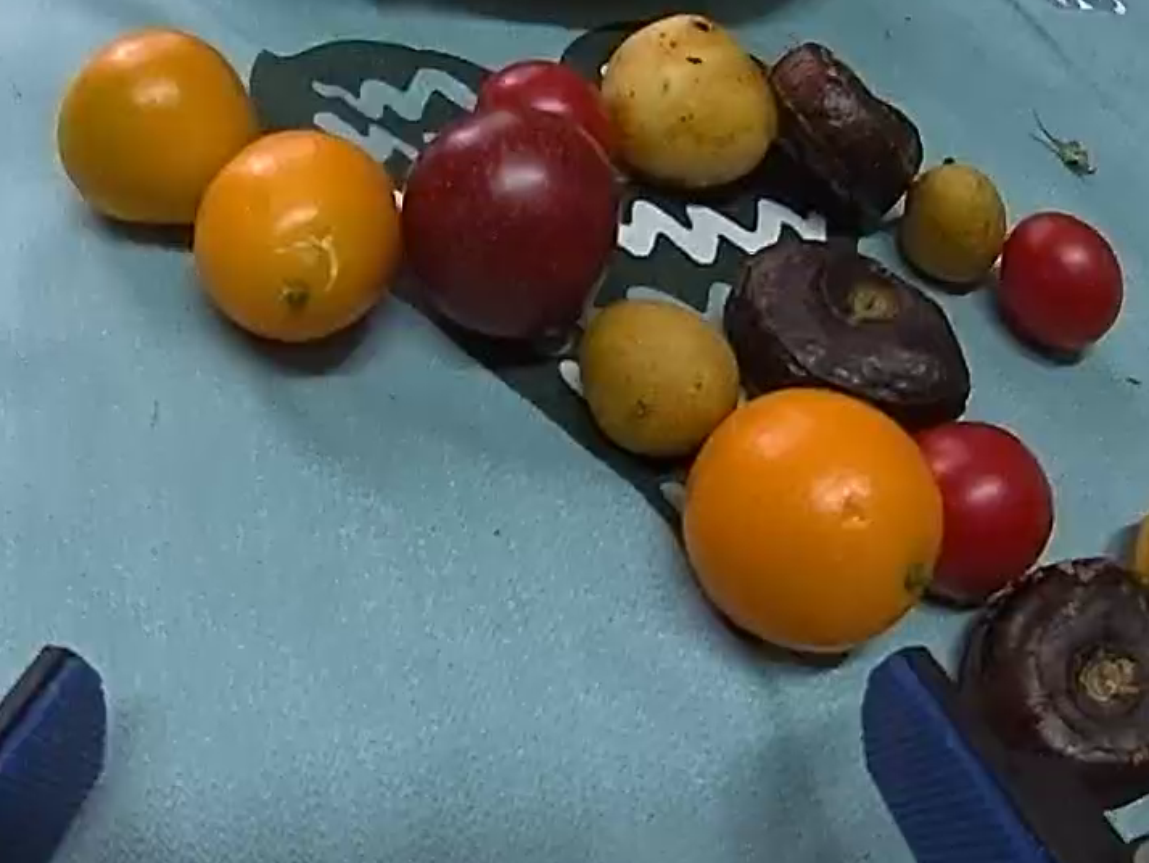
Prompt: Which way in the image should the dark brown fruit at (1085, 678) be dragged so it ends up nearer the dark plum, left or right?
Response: left

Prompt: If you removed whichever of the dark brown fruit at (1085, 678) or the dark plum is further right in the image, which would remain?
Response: the dark plum

